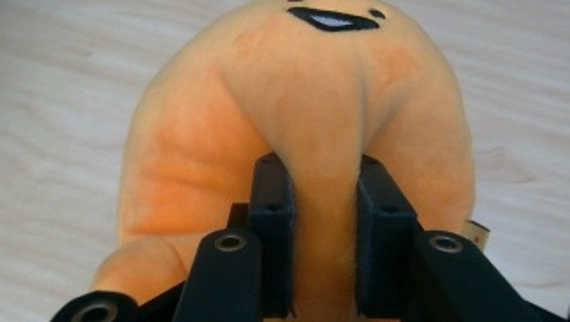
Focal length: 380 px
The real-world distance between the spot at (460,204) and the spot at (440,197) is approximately 7 mm.
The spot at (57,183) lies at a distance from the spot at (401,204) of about 239 mm.
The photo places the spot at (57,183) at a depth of 245 mm.
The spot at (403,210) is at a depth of 79 mm.
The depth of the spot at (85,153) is 255 mm.
